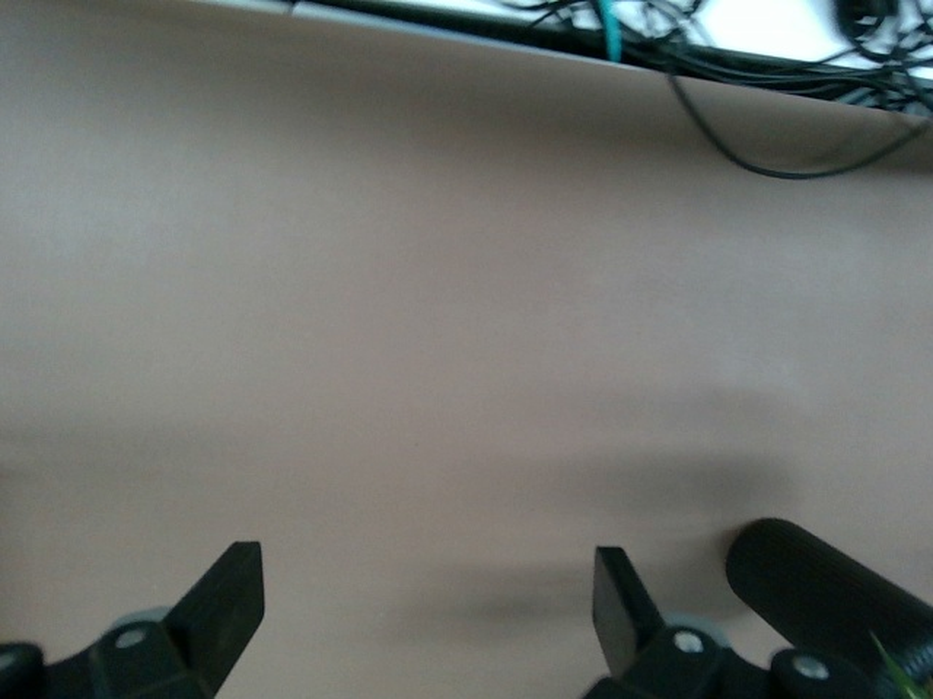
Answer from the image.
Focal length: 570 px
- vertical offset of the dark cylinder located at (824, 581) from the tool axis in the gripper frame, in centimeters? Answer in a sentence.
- The up/down offset of the dark cylinder located at (824, 581) from the tool axis, in gripper coordinates, is 15 centimeters down.
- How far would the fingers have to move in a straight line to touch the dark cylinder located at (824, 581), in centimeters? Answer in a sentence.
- Measured from the fingertips, the dark cylinder located at (824, 581) is 42 centimeters away.
